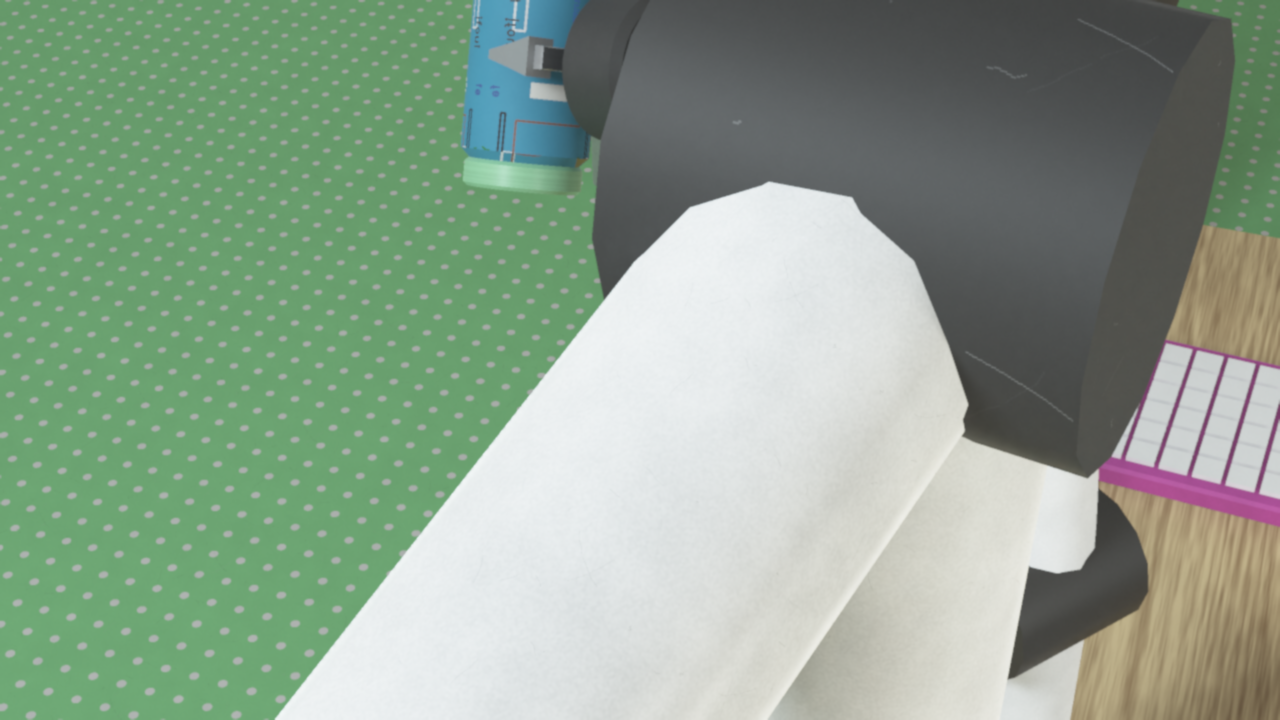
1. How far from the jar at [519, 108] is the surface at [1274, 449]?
18.9 inches
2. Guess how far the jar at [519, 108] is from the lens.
42.3 inches
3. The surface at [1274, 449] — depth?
46.9 inches
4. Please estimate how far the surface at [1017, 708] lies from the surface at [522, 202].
67.9 inches
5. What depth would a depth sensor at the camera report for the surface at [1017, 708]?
35.0 inches
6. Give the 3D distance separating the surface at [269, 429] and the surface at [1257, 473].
51.0 inches
